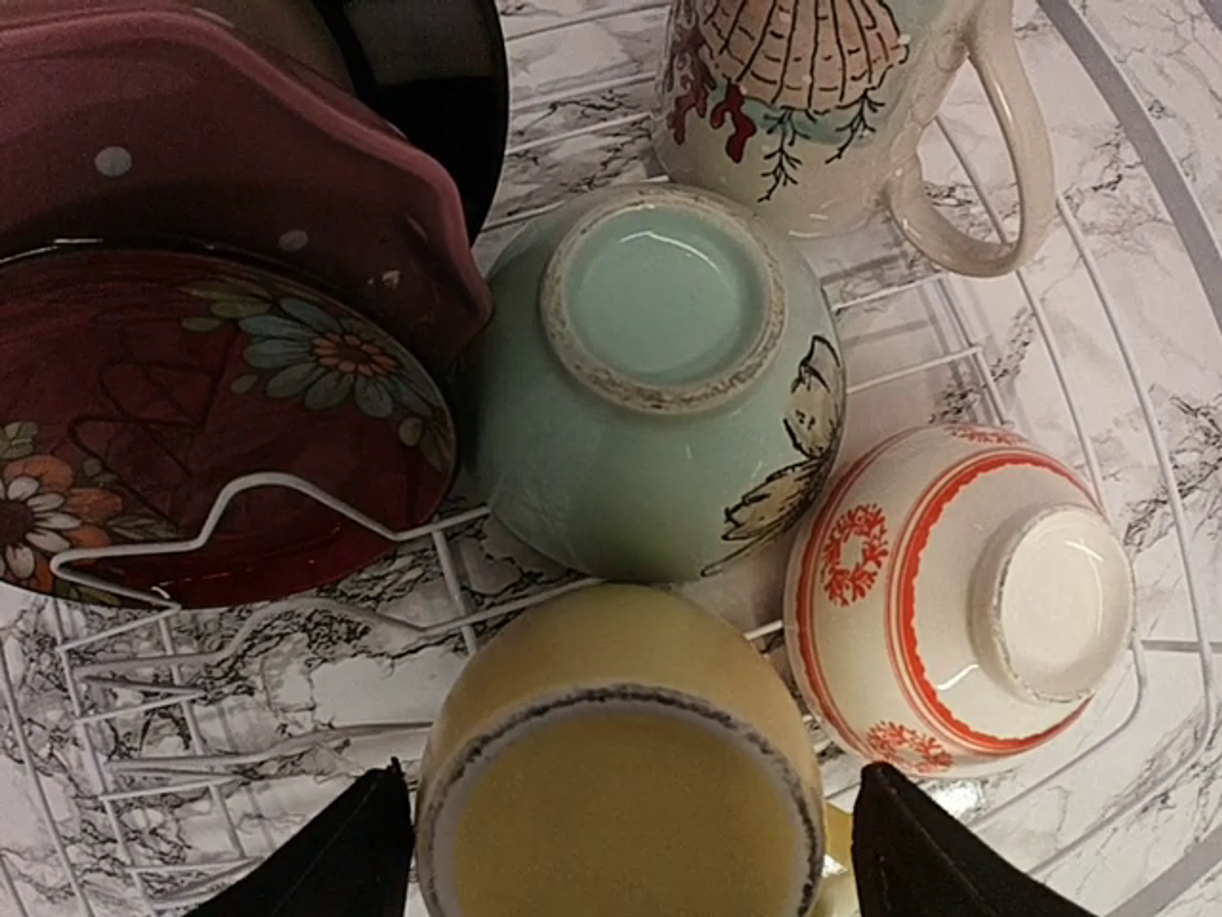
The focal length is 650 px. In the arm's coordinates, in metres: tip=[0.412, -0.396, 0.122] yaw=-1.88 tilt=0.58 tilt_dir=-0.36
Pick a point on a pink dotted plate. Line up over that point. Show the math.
Pink dotted plate: pixel (149, 125)
Spot straight below the gripper: (629, 806)
Gap right in the picture: about -0.071 m
Gap up in the picture: about 0.100 m
Picture right, in the arm's axes = (cos(yaw), sin(yaw)) = (cos(-1.88), sin(-1.88)) = (-0.304, -0.953)
Picture up, in the arm's axes = (-sin(yaw), cos(yaw)) = (0.953, -0.304)
Move = gap right * picture right + gap up * picture up = -0.071 * (-0.304, -0.953) + 0.100 * (0.953, -0.304) = (0.117, 0.037) m
New position = tip + move = (0.412, -0.396) + (0.117, 0.037) = (0.529, -0.359) m
Length of the move = sqrt(0.117^2 + 0.037^2) = 0.123 m
Lined up to begin with (within 0.02 m)? 0.123 >= 0.02, so no
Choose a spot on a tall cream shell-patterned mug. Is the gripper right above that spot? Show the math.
Tall cream shell-patterned mug: pixel (795, 104)
Spot straight below the gripper: (629, 806)
Gap right in the picture: about 0.045 m
Gap up in the picture: about 0.150 m
Picture right, in the arm's axes = (cos(yaw), sin(yaw)) = (cos(-1.88), sin(-1.88)) = (-0.304, -0.953)
Picture up, in the arm's axes = (-sin(yaw), cos(yaw)) = (0.953, -0.304)
Move = gap right * picture right + gap up * picture up = 0.045 * (-0.304, -0.953) + 0.150 * (0.953, -0.304) = (0.129, -0.088) m
New position = tip + move = (0.412, -0.396) + (0.129, -0.088) = (0.541, -0.484) m
Length of the move = sqrt(0.129^2 + (-0.088)^2) = 0.156 m
Lined up (within 0.02 m)? 0.156 >= 0.02, so no
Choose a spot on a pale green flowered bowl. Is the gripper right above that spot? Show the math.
Pale green flowered bowl: pixel (655, 383)
Spot straight below the gripper: (629, 806)
Gap right in the picture: about 0.007 m
Gap up in the picture: about 0.077 m
Picture right, in the arm's axes = (cos(yaw), sin(yaw)) = (cos(-1.88), sin(-1.88)) = (-0.304, -0.953)
Picture up, in the arm's axes = (-sin(yaw), cos(yaw)) = (0.953, -0.304)
Move = gap right * picture right + gap up * picture up = 0.007 * (-0.304, -0.953) + 0.077 * (0.953, -0.304) = (0.071, -0.030) m
New position = tip + move = (0.412, -0.396) + (0.071, -0.030) = (0.483, -0.426) m
Length of the move = sqrt(0.071^2 + (-0.030)^2) = 0.077 m
Lined up (within 0.02 m)? 0.077 >= 0.02, so no
